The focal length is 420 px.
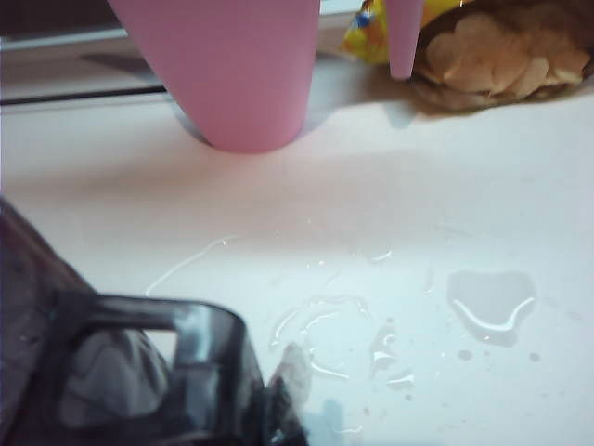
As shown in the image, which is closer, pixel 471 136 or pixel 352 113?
pixel 471 136

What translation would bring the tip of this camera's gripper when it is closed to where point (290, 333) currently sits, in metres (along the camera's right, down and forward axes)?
(0.003, 0.018, 0.114)

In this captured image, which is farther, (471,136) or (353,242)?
(471,136)

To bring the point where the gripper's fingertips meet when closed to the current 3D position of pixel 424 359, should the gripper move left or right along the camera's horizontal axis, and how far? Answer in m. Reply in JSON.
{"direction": "right", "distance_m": 0.064}

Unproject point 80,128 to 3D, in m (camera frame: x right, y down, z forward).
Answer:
(-0.200, -0.084, 0.382)

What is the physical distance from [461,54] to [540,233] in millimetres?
162

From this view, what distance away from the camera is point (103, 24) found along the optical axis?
1.656ft

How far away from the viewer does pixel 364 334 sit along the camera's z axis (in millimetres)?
204

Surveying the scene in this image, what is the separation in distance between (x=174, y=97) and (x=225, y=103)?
0.046 meters

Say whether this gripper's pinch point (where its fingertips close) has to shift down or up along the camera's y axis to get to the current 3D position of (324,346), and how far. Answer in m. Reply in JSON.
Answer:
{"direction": "down", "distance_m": 0.022}

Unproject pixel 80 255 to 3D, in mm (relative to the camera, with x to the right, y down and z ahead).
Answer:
(-142, 22, 271)

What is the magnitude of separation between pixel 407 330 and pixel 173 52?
0.679 feet

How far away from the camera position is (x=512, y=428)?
0.166 m

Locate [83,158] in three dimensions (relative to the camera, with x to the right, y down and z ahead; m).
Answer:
(-0.180, -0.052, 0.349)

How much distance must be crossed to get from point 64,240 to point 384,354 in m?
0.221

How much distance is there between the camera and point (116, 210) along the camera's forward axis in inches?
11.69

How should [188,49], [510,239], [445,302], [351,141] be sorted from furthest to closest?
[351,141] → [188,49] → [510,239] → [445,302]

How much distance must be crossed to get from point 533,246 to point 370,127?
0.145m

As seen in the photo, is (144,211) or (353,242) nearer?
(353,242)

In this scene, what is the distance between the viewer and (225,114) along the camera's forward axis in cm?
28.9

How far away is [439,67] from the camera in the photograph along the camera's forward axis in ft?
1.082

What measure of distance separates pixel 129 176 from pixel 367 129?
18.4 centimetres

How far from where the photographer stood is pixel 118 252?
268mm

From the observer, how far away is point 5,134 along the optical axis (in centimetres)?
39.8

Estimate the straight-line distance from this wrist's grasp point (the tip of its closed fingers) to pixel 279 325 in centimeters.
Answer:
11.9

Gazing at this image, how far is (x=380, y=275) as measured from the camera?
0.225 metres

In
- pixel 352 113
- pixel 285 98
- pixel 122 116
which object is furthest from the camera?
pixel 122 116
